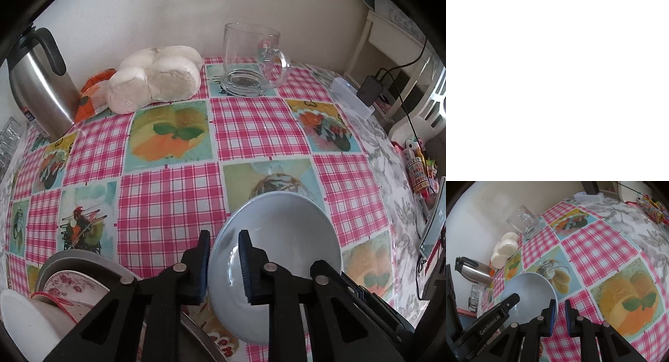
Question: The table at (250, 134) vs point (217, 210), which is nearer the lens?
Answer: Point (217, 210).

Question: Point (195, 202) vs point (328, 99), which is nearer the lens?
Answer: Point (195, 202).

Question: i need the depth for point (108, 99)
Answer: Approximately 18.6 cm.

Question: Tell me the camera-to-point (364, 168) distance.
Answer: Approximately 20.1 cm.

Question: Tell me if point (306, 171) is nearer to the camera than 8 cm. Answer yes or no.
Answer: No.

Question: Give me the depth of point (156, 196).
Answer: Approximately 17.8 cm.

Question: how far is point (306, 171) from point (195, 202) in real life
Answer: Approximately 13.8 cm.

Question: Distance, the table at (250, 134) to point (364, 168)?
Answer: Approximately 19.3 cm.

